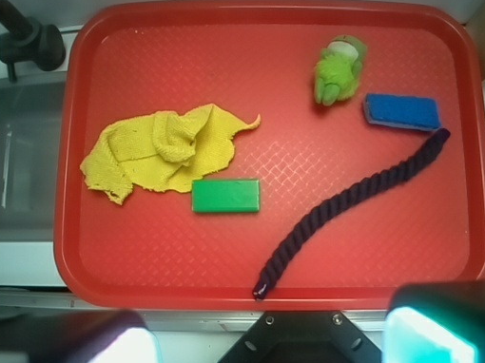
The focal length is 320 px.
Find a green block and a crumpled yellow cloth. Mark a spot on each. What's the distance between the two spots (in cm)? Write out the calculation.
Green block: pixel (225, 195), depth ≈ 28.2 cm
Crumpled yellow cloth: pixel (157, 149), depth ≈ 27.0 cm
Difference across the image ≈ 7.0 cm
Depth difference = 28.2 − 27.0 = 1.2 cm
Distance = √(difference across the image² + depth difference²) = √(7.0² + 1.2²) = 7.1 cm
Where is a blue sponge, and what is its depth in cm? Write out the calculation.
Pixel: (401, 111)
Edge pixels: (363, 107), (439, 116)
Apparent size = √((439 − 363)² + (116 − 107)²) = 77 px
Real size ≈ 7.2 cm
Depth = focal length × real size ÷ apparent size = 320 × 7.2 ÷ 77 = 29.9 cm
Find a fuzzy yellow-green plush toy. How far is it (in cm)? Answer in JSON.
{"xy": [339, 70], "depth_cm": 26.4}
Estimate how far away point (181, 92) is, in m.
0.30
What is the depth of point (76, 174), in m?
0.29
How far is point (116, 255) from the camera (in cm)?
29.0
